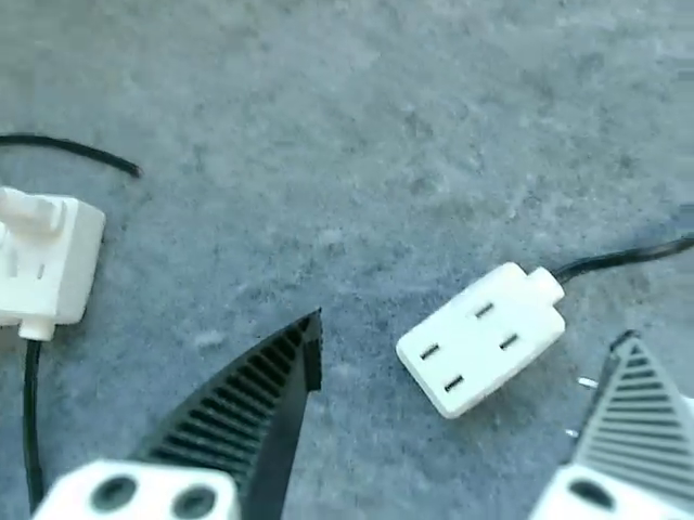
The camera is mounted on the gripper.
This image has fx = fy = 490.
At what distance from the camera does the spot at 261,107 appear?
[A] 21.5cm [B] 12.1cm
[A]
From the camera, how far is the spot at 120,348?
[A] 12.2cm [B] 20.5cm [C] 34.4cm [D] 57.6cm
[B]
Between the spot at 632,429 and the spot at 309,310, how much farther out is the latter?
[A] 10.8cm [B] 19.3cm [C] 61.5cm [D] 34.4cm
[A]
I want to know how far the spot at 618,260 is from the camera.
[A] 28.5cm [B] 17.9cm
[B]
